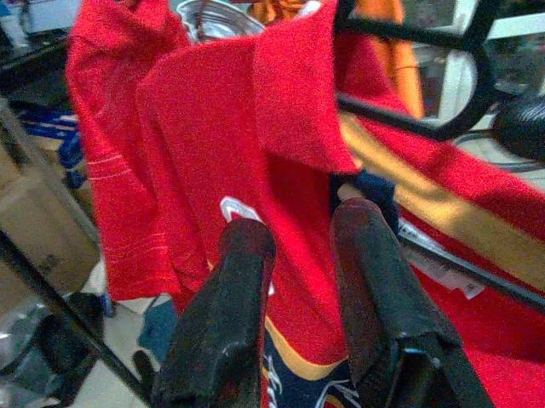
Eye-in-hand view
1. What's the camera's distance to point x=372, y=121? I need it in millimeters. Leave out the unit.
154
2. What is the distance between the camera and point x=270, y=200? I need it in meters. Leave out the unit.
0.199
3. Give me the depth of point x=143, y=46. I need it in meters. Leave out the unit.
0.367
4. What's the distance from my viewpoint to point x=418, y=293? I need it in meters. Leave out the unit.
0.064
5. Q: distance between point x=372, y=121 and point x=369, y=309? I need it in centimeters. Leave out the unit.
10.8
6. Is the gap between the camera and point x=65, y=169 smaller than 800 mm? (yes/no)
no
